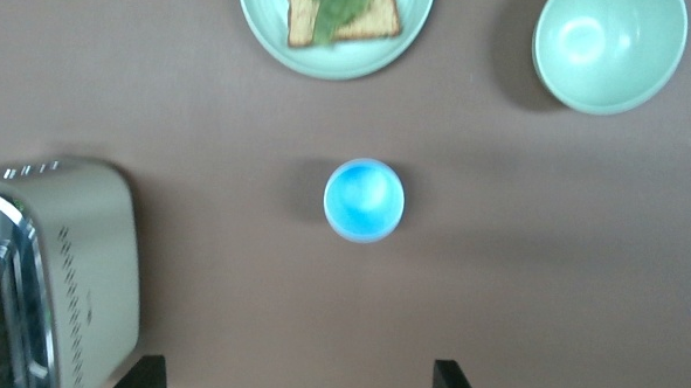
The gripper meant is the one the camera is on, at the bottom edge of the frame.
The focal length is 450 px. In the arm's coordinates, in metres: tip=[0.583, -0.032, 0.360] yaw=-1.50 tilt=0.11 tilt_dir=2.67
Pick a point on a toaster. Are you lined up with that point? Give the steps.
Toaster: pixel (46, 249)
Going straight down, the gripper lands at: (336, 220)
Error right in the image ≈ -0.238 m
Error up in the image ≈ -0.004 m
Image right, in the arm's axes = (cos(yaw), sin(yaw)) = (cos(-1.50), sin(-1.50)) = (0.071, -0.997)
Image up, in the arm's axes = (-sin(yaw), cos(yaw)) = (0.997, 0.071)
Move = error right × image right + error up × image up = -0.238 × (0.071, -0.997) + (-0.004) × (0.997, 0.071) = (-0.021, 0.237) m
Goal = tip + move = (0.583, -0.032) + (-0.021, 0.237) = (0.562, 0.205) m
Distance to move = √((-0.021)² + 0.237²) = 0.238 m
Lined up (within 0.02 m)? 0.238 ≥ 0.02, so no
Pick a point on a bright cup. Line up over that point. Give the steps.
Bright cup: pixel (365, 199)
Going straight down, the gripper lands at: (336, 220)
Error right in the image ≈ 0.031 m
Error up in the image ≈ 0.012 m
Image right, in the arm's axes = (cos(yaw), sin(yaw)) = (cos(-1.50), sin(-1.50)) = (0.071, -0.997)
Image up, in the arm's axes = (-sin(yaw), cos(yaw)) = (0.997, 0.071)
Move = error right × image right + error up × image up = 0.031 × (0.071, -0.997) + 0.012 × (0.997, 0.071) = (0.014, -0.030) m
Goal = tip + move = (0.583, -0.032) + (0.014, -0.030) = (0.597, -0.062) m
Distance to move = √(0.014² + (-0.030)²) = 0.033 m
Lined up to begin with (within 0.02 m)? 0.033 ≥ 0.02, so no
